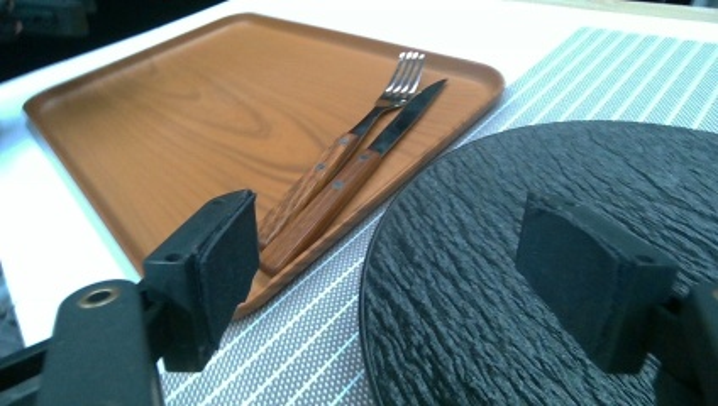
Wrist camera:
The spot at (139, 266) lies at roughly 18.5 centimetres from the camera.
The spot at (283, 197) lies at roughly 20.5 centimetres from the camera.
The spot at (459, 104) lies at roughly 26.1 centimetres from the camera.
